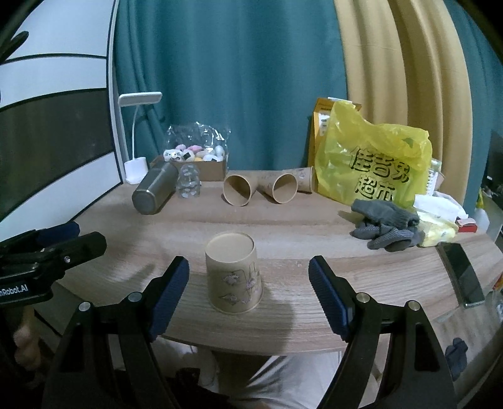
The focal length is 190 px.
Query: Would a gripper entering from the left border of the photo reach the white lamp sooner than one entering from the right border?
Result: yes
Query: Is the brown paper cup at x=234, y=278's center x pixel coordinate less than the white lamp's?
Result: no
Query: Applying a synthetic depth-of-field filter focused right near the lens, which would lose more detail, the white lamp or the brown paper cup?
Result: the white lamp
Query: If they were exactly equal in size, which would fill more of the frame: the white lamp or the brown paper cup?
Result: the brown paper cup
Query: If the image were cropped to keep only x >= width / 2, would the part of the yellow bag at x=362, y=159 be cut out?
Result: no
